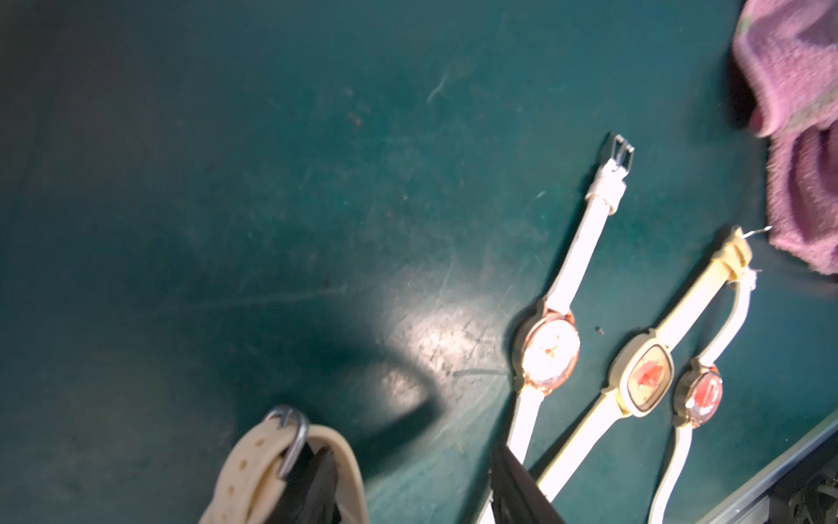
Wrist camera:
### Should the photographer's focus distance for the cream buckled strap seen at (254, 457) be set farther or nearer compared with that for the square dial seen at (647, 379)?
Nearer

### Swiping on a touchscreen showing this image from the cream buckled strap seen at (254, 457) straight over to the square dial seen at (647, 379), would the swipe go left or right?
Right

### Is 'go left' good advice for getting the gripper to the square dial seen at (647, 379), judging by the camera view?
No

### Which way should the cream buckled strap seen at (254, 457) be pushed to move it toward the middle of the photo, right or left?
Right

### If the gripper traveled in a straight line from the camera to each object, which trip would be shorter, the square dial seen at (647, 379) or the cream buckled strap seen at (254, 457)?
The cream buckled strap

